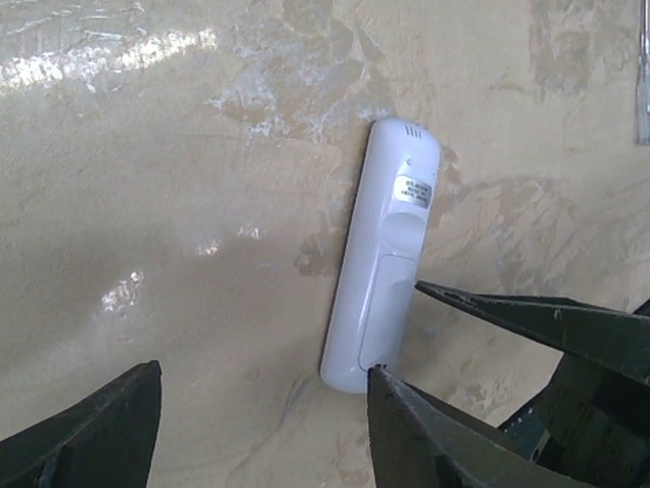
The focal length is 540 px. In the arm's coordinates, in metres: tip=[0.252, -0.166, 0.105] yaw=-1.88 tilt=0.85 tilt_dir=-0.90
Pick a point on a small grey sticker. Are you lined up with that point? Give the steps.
Small grey sticker: pixel (410, 190)
Where the gripper would land if lowered vertically: (149, 314)
Error right in the image ≈ 0.128 m
Error up in the image ≈ 0.052 m
Image right, in the arm's axes = (cos(yaw), sin(yaw)) = (cos(-1.88), sin(-1.88)) = (-0.304, -0.953)
Image up, in the arm's axes = (-sin(yaw), cos(yaw)) = (0.953, -0.304)
Move = error right × image right + error up × image up = 0.128 × (-0.304, -0.953) + 0.052 × (0.953, -0.304) = (0.011, -0.138) m
Goal = tip + move = (0.252, -0.166) + (0.011, -0.138) = (0.263, -0.304) m
Length of the move = √(0.011² + (-0.138)²) = 0.138 m
Lined up (within 0.02 m)? 0.138 ≥ 0.02, so no
